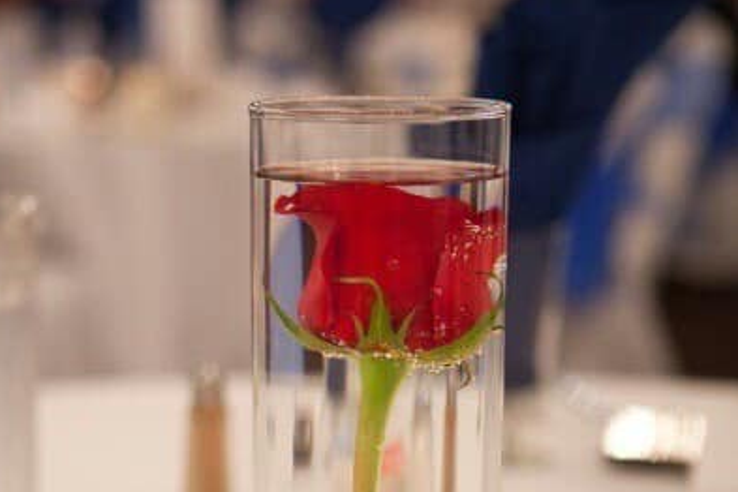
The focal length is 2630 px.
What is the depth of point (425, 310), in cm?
81.4
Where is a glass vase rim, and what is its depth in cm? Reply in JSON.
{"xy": [380, 107], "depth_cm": 83.7}
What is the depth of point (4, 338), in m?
1.10
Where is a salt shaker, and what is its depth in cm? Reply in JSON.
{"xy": [207, 489], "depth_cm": 117.5}
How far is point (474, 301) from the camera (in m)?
0.82
